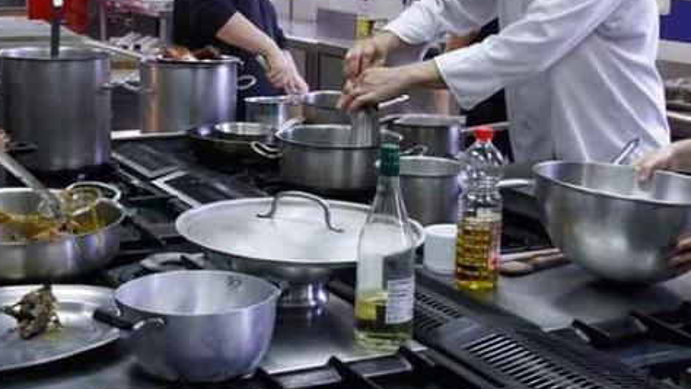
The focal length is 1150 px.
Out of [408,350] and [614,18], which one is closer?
[408,350]

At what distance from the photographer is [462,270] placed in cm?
183

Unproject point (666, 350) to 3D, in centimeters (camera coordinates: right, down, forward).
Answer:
(44, 21, 161)

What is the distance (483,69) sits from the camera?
2.55m

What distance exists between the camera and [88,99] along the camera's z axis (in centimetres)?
246

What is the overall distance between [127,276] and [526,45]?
1.16 metres

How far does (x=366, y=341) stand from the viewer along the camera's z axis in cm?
157

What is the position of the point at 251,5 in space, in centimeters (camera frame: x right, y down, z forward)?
(-33, -66, 399)

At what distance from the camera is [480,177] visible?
1.83m

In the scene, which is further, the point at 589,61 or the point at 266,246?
the point at 589,61

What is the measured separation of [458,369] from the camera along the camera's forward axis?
1459mm

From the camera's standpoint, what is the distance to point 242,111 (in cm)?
367

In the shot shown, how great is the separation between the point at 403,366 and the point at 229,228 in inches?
20.0

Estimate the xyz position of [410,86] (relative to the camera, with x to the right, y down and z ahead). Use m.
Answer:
(0.13, -0.22, 2.38)

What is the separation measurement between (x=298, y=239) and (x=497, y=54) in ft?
2.96

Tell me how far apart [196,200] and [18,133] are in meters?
0.47

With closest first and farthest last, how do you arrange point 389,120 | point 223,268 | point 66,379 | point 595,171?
point 66,379
point 223,268
point 595,171
point 389,120

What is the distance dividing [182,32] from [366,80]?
1.85 meters

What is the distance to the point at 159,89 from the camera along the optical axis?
301cm

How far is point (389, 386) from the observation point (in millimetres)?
1449

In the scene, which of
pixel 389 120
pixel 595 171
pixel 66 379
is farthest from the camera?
pixel 389 120

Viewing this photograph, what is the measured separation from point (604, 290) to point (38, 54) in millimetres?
1353

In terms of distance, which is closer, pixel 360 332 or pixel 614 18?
pixel 360 332
